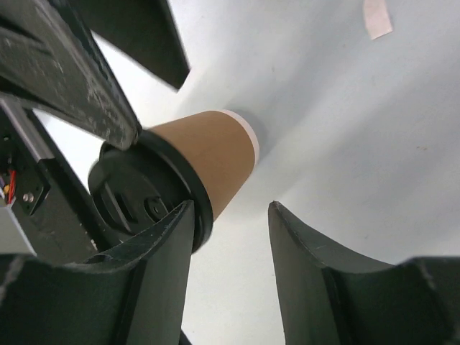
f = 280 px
Current distance from fingertips to the round black plastic lid at (140,194)?
A) 4.7 cm
B) 9.9 cm
C) 43.2 cm
D) 20.6 cm
A) 4.7 cm
